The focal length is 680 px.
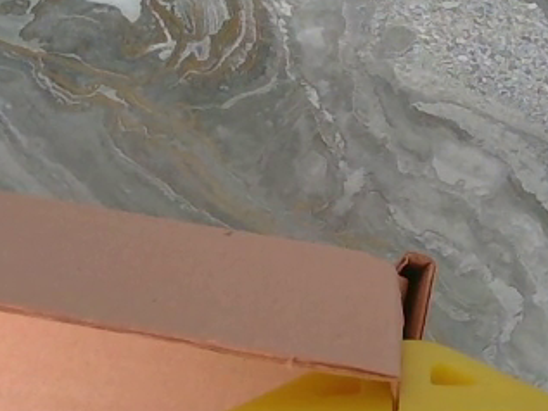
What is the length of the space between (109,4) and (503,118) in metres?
0.140

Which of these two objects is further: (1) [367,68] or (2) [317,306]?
(1) [367,68]

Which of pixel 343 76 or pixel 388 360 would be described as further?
pixel 343 76

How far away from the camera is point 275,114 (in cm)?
22.4

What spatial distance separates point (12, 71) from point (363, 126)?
4.60 inches

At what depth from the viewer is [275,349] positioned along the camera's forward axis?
0.082 meters

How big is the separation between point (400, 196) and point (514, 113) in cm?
4.9

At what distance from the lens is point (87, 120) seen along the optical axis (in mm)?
229

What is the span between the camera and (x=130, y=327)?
84mm

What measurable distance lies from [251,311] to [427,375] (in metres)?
0.023

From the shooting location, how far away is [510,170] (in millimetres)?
215

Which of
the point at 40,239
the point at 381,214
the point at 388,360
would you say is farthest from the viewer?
the point at 381,214

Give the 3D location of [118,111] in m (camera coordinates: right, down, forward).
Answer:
(-0.050, -0.031, 0.229)

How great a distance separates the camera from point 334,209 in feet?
0.714

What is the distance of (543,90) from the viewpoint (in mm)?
218

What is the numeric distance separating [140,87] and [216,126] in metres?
0.029

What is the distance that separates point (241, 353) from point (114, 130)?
158 millimetres

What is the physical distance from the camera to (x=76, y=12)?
23.6 centimetres

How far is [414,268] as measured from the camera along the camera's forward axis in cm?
11.6

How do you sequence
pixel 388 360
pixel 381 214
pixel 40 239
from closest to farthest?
1. pixel 388 360
2. pixel 40 239
3. pixel 381 214

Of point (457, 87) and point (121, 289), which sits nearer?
point (121, 289)

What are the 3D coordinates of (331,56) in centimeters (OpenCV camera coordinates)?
(1.9, -5.1, 22.6)

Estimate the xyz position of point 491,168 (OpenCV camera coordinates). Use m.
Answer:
(0.071, -0.012, 0.215)
